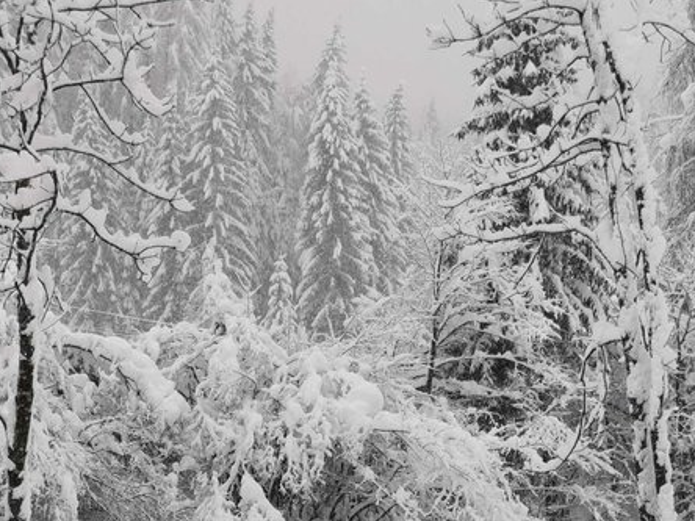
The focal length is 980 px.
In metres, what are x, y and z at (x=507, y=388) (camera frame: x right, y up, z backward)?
(3.09, -2.59, -20.15)

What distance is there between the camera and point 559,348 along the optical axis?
71.6 feet

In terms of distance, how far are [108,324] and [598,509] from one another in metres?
14.0

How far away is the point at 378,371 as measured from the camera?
18828 millimetres

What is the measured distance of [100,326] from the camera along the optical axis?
2877cm

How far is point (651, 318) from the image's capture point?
9.32 meters

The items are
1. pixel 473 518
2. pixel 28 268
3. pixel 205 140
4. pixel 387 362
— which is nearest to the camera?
pixel 28 268

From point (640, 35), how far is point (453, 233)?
237 cm

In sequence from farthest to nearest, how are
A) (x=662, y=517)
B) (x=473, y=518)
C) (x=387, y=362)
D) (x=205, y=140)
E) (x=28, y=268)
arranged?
(x=205, y=140) > (x=387, y=362) > (x=473, y=518) > (x=662, y=517) > (x=28, y=268)

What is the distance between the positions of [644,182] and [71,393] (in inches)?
394

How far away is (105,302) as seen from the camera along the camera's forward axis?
98.1ft

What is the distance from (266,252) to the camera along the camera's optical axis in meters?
36.9

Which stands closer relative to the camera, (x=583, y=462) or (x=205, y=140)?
(x=583, y=462)

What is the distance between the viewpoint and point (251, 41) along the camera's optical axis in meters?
37.6

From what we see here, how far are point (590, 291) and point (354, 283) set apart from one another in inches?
561

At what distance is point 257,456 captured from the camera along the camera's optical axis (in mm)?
15990

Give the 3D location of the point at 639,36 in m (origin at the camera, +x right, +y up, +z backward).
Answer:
(2.53, 1.95, -9.87)

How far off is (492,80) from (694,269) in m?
5.01

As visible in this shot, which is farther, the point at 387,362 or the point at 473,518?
the point at 387,362

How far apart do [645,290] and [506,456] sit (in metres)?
11.2

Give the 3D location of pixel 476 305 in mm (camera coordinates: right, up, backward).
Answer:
(2436, -942, -20041)

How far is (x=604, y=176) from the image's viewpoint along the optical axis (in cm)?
1006

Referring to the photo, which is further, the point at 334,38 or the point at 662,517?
the point at 334,38
